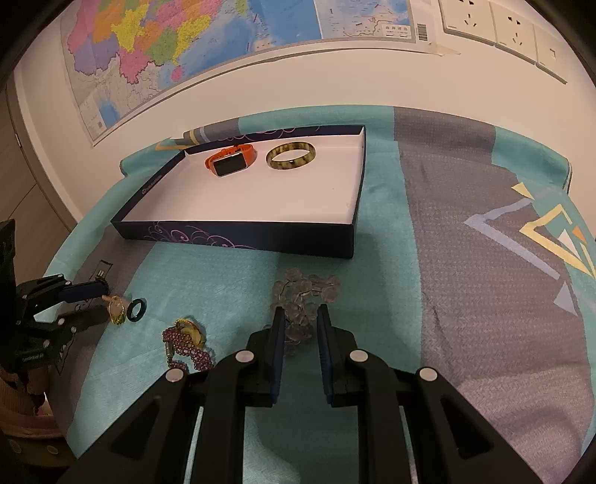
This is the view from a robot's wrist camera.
Q1. Estimate, in the real 3D scene, the distance from the surface at (255,323) to the surface at (285,297).
A1. 2.6 cm

Q2. Tell me how far into the scene the surface at (200,330) sits, measured from the camera.
A2. 14.0 cm

Q3. In terms of depth, which comes first from the camera: the surface at (390,368) or the surface at (285,297)?
A3. the surface at (390,368)

Q4. What depth would a depth sensor at the camera report for the surface at (470,164)?
A4. 20.8 cm

